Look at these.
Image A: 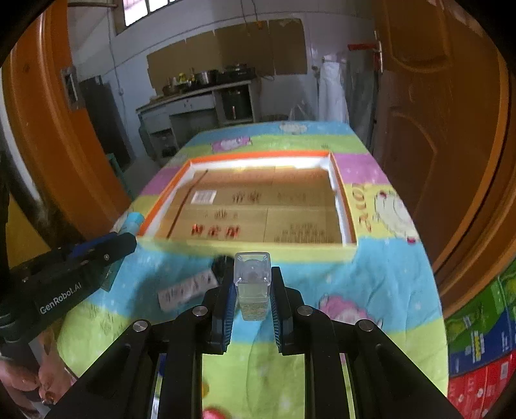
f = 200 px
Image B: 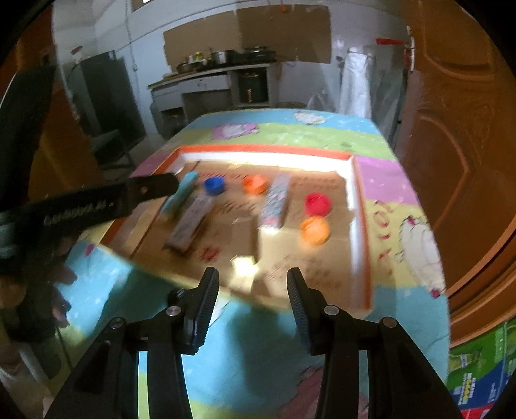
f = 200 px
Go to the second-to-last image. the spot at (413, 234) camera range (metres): 0.220
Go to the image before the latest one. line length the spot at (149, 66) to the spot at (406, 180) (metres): 2.695
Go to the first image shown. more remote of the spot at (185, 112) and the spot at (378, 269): spot at (185, 112)
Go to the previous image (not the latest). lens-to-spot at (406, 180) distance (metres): 0.615
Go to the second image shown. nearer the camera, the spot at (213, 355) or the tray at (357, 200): spot at (213, 355)
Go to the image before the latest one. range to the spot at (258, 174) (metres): 0.367
